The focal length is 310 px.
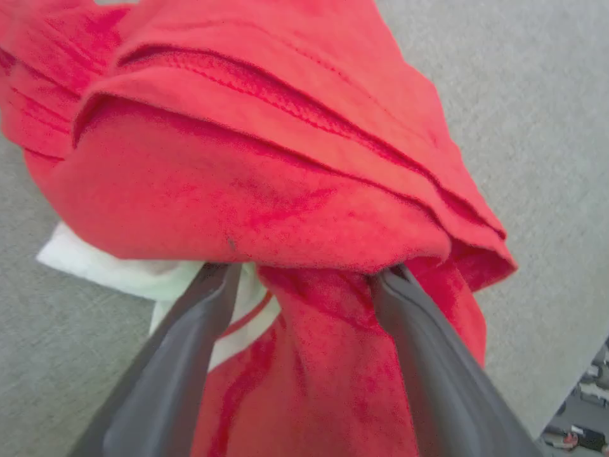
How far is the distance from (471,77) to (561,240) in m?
0.109

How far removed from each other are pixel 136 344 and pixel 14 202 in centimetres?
7.8

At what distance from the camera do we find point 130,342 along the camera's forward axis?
119mm

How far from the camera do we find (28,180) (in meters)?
0.122

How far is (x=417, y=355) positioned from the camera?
0.256 ft

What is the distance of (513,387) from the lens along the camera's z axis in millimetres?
158

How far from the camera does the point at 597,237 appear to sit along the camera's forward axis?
0.619 ft

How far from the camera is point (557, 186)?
0.611ft

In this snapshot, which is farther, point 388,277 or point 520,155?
point 520,155

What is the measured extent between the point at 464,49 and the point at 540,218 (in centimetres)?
11.1

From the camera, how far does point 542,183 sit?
0.184 metres

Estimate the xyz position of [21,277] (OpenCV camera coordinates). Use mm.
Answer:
(-111, 20, 115)

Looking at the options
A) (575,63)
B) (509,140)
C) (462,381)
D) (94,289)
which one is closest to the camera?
(462,381)

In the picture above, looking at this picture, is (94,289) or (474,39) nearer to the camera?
(94,289)

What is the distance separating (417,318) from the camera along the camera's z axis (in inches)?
3.34

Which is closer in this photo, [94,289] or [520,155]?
[94,289]

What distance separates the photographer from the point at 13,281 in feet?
0.373

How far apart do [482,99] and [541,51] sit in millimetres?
69

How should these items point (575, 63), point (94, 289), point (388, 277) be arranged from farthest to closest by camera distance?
point (575, 63) → point (94, 289) → point (388, 277)

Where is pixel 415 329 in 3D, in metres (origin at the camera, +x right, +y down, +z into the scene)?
(0.029, 0.026, 0.082)

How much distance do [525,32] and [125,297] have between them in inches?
11.19

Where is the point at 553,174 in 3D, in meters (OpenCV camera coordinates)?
(0.149, -0.032, 0.187)

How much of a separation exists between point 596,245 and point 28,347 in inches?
11.51
